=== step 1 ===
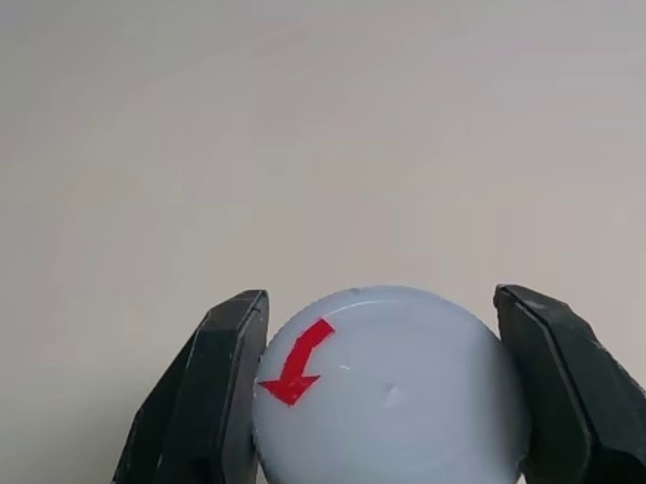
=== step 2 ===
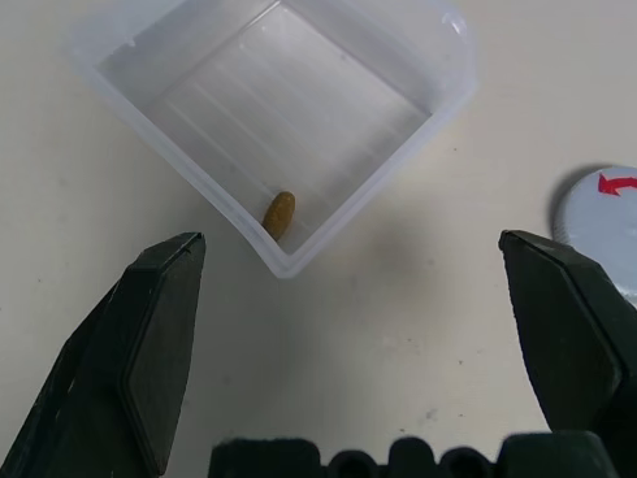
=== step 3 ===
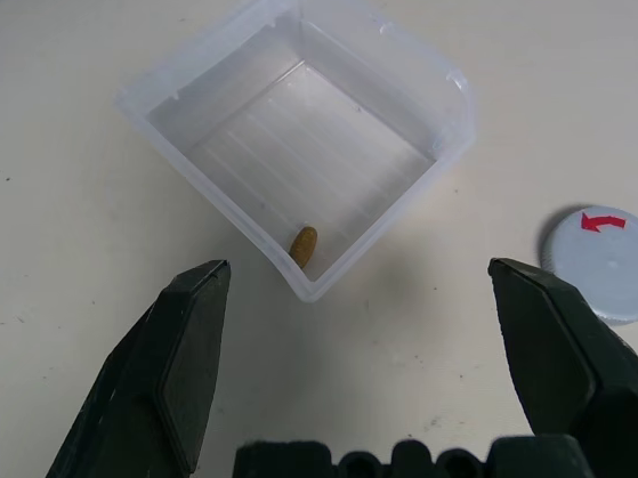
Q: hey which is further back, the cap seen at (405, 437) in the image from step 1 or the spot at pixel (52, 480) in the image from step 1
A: The spot at pixel (52, 480) in the image from step 1.
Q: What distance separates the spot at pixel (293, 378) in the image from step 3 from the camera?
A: 172mm.
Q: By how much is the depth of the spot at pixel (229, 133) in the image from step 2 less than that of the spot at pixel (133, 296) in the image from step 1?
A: 98mm.
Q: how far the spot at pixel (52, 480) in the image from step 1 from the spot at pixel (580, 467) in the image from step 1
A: 211mm.
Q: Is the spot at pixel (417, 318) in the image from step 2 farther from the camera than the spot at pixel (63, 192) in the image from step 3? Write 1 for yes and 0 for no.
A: 0
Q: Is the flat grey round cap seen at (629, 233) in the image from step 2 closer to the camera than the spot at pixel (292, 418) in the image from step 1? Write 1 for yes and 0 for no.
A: 0
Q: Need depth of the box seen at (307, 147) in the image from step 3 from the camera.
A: 214mm.
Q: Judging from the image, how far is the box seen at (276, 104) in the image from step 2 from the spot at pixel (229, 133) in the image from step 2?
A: 23mm.
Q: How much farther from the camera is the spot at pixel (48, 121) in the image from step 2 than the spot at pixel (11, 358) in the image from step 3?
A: 29mm.
